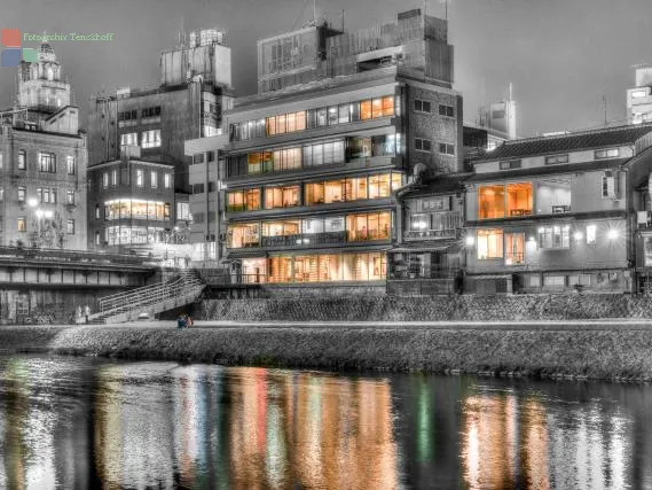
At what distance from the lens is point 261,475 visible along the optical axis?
80.6ft

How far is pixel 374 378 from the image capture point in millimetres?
48751

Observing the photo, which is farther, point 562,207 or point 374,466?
point 562,207

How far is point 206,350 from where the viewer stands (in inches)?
2492

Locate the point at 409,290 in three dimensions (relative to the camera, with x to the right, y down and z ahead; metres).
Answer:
(6.74, 3.69, 76.16)

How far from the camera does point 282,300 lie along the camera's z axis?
7799 cm

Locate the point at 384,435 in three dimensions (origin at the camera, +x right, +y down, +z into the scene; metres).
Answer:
(1.89, 6.17, 30.66)

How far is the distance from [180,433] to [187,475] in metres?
7.15

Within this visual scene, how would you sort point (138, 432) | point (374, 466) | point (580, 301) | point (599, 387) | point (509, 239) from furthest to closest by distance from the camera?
point (509, 239), point (580, 301), point (599, 387), point (138, 432), point (374, 466)

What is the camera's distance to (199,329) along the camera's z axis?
2665 inches

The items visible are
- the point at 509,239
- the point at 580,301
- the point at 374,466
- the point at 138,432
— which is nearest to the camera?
the point at 374,466

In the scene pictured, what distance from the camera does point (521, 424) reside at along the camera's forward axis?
3222 cm

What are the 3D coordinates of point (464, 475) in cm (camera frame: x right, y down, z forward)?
(355, 590, 2420)

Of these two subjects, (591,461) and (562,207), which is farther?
(562,207)

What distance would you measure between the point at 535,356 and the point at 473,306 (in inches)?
752

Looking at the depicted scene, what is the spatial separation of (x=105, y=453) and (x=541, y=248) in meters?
50.7

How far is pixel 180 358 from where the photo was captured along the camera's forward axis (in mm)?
63924

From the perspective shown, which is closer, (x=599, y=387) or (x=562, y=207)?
(x=599, y=387)

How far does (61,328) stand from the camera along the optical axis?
77935mm

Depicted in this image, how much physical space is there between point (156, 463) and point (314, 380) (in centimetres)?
2211

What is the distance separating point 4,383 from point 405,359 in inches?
840

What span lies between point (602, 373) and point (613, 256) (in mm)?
25795

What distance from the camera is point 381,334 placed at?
5599cm
